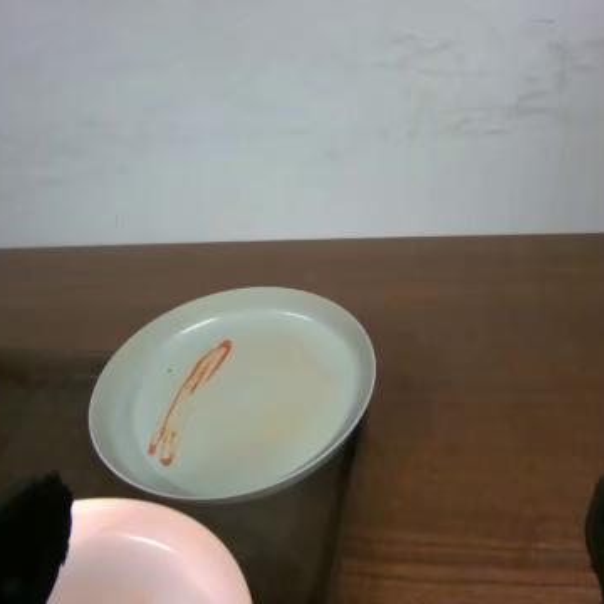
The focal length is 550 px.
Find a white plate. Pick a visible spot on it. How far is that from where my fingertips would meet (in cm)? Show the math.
Where the fingertips would meet: pixel (324, 499), depth ≈ 9.5 cm
White plate: pixel (232, 395), depth ≈ 38.4 cm
Ahead = object depth - fingertip depth = 38.4 - 9.5 = 28.9 cm
Right of the fingertips ≈ -6.5 cm
Down from the fingertips ≈ 3.2 cm
Straight-line distance = √(ahead² + right² + down²) = √(28.9² + (-6.5)² + 3.2²) = 29.8 cm
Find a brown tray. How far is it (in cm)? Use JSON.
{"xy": [26, 442], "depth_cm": 36.9}
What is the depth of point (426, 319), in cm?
45.8
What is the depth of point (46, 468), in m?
0.345
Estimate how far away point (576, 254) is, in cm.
54.2
